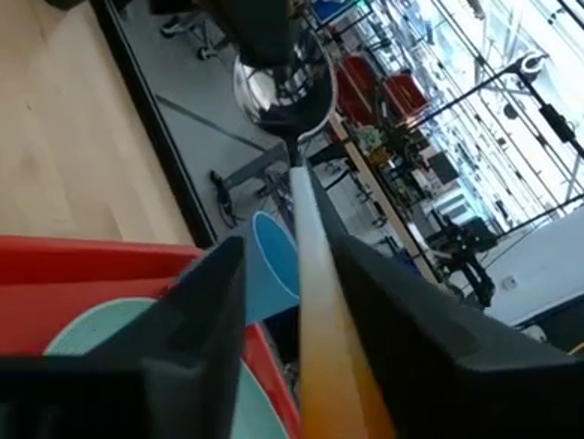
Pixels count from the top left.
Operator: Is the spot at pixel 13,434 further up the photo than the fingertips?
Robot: No.
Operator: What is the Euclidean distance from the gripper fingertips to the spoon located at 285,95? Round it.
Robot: 0.06m.
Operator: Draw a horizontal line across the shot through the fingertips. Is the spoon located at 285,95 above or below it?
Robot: Above.
